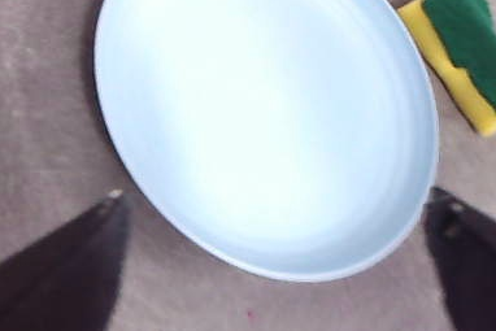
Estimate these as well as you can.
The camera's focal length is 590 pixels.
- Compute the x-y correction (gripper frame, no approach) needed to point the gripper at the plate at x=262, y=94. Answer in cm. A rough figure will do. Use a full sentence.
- The sideways and vertical offset from the gripper's axis to the plate at x=262, y=94 is 1cm to the left and 4cm down.
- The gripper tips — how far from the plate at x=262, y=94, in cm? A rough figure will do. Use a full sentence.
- From the fingertips, the distance to the plate at x=262, y=94 comes to 20cm.
